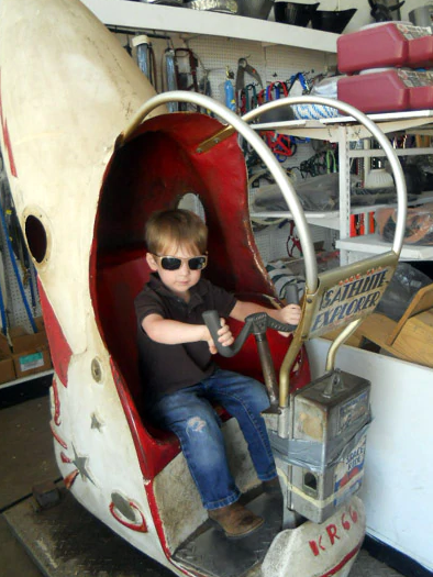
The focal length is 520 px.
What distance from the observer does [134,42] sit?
3.74 m

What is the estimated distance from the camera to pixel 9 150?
186 cm

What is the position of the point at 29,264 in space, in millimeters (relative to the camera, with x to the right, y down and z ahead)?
(-1300, -168, 3585)

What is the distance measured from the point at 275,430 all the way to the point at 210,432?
0.28 m

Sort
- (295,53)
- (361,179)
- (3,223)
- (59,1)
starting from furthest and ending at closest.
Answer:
(295,53) > (361,179) > (3,223) > (59,1)

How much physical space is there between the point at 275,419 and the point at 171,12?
3.13m

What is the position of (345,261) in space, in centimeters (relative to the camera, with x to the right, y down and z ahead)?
(66, -14, 261)

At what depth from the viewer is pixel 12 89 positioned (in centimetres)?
182

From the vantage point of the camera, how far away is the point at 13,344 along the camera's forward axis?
3499 millimetres

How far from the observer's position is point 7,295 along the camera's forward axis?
3.65 m

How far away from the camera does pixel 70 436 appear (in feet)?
6.33

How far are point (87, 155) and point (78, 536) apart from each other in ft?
4.95

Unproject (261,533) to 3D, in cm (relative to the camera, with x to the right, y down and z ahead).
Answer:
(14, 79, 166)

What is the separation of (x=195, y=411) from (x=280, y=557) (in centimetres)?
49

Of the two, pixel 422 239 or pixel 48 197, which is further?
pixel 422 239

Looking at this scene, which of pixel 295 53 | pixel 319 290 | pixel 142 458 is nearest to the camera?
pixel 319 290

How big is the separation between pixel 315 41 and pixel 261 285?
11.1 feet

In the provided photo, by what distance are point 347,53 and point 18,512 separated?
8.49 ft

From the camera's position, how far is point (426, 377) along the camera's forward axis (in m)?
1.71

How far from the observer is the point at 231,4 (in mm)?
3955

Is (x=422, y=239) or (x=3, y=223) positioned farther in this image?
(x=3, y=223)

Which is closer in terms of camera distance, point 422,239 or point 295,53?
point 422,239

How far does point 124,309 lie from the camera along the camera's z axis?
2051 millimetres
